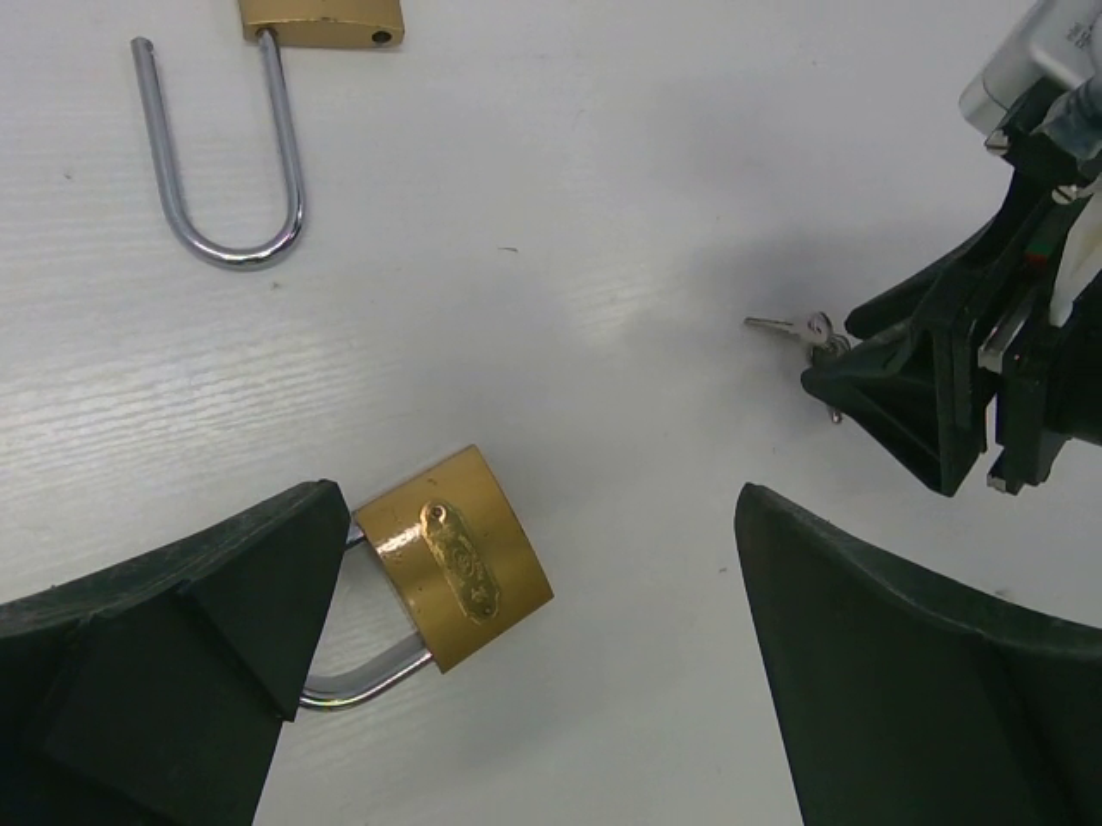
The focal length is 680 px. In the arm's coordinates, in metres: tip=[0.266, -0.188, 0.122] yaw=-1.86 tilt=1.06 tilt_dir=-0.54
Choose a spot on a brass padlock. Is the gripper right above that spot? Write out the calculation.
Brass padlock: pixel (451, 558)
Going straight down, the gripper lands at: (434, 494)
Offset right in the picture ≈ 0.007 m
Offset up in the picture ≈ -0.023 m
Picture right, in the arm's axes = (cos(yaw), sin(yaw)) = (cos(-1.86), sin(-1.86)) = (-0.285, -0.958)
Picture up, in the arm's axes = (-sin(yaw), cos(yaw)) = (0.958, -0.285)
Move = offset right · picture right + offset up · picture up = 0.007 · (-0.285, -0.958) + (-0.023) · (0.958, -0.285) = (-0.024, 0.000) m
New position = tip + move = (0.266, -0.188) + (-0.024, 0.000) = (0.242, -0.188) m
Length of the move = √((-0.024)² + 0.000²) = 0.024 m
Lined up (within 0.02 m)? 0.024 ≥ 0.02, so no
